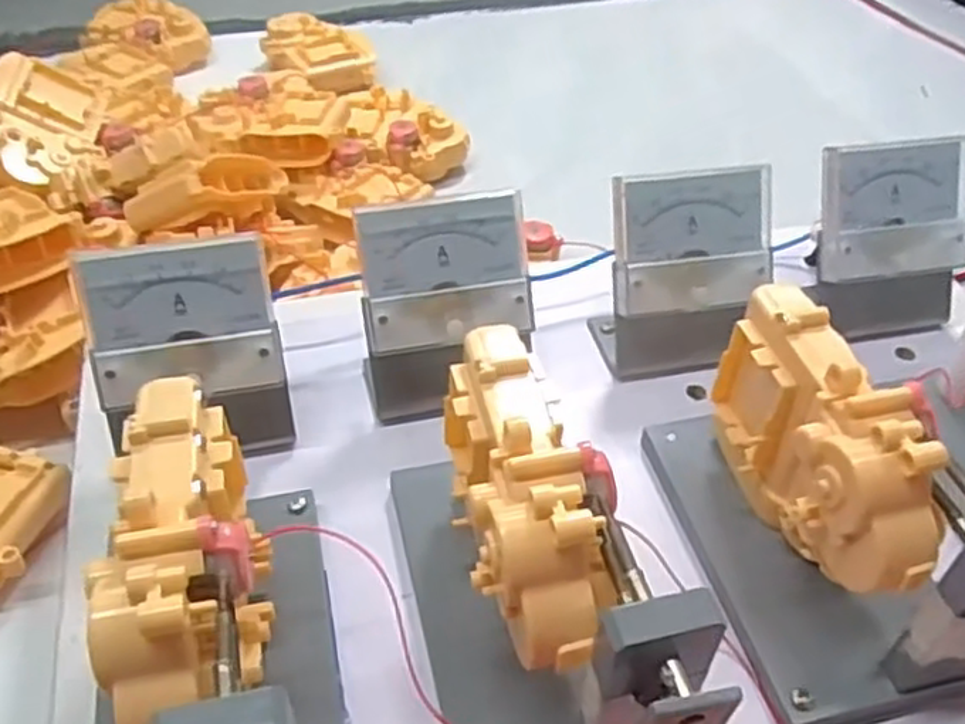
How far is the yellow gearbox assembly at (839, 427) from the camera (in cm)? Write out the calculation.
Edges: (725, 349), (938, 555)
Real size ≈ 9.3 cm
Size in the image = √((938 - 725)² + (555 - 349)²) = 296 px
Focal length ≈ 870 px
Depth = focal length · real size / size in the image = 870 · 9.3 / 296 = 27.3 cm
